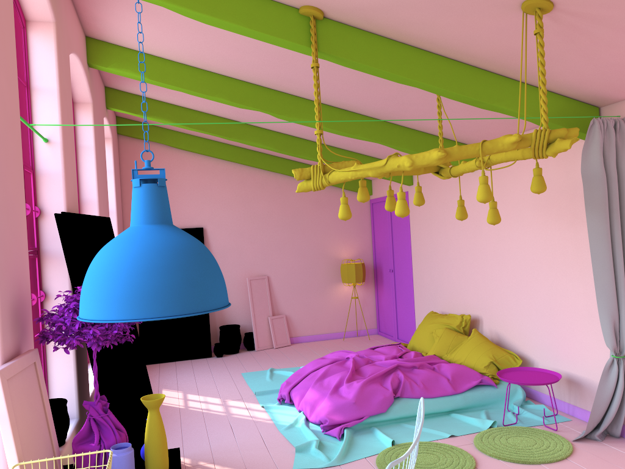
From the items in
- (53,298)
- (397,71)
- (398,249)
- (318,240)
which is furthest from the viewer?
(318,240)

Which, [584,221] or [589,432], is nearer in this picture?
[589,432]

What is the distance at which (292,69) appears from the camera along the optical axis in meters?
5.39

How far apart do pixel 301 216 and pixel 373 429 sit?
5283 millimetres

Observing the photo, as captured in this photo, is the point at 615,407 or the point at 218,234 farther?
the point at 218,234

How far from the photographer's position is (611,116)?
456 centimetres

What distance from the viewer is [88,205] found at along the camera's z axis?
588 cm

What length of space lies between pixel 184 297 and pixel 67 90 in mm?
3215

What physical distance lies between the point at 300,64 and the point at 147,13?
4.72 feet

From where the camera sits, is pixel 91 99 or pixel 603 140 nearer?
pixel 603 140

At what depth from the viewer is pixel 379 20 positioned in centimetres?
404

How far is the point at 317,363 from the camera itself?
21.8 ft

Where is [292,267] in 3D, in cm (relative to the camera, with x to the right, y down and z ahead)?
(-37, 48, 992)

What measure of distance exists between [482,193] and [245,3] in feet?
7.28

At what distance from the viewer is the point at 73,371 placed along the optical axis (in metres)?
3.93

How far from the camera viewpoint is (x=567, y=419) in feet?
17.4

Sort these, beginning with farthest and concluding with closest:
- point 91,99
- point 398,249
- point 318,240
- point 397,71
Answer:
point 318,240 → point 398,249 → point 91,99 → point 397,71

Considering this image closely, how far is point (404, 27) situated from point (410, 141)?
2.53 m

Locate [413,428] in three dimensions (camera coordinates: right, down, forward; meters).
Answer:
(0.99, 1.83, 5.28)

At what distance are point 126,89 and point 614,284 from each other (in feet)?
20.4

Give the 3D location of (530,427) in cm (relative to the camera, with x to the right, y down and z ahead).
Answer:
(207, 178, 516)

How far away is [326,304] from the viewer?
10083mm

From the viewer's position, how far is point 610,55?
389cm
